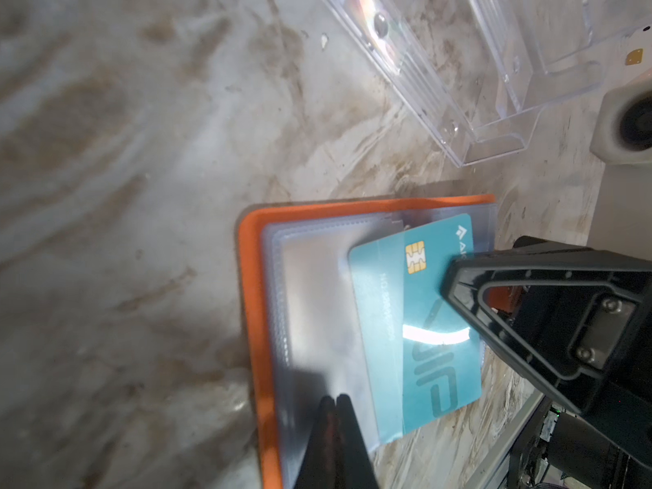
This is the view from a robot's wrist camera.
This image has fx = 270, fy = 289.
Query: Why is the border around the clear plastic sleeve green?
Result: The border around the clear plastic sleeve is orange, not green.
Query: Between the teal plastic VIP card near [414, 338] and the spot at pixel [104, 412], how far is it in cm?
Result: 10.1 centimeters
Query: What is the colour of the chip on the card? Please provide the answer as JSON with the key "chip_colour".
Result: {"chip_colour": "gold"}
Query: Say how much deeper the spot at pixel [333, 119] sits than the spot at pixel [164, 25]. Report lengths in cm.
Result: 3.1 centimeters
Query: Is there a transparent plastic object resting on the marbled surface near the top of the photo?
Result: Yes, a transparent plastic object rests on the marbled surface near the top of the photo.
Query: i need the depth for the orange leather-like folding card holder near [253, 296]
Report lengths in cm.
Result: 8.4 centimeters
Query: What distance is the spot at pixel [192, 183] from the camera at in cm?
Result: 7.2 centimeters
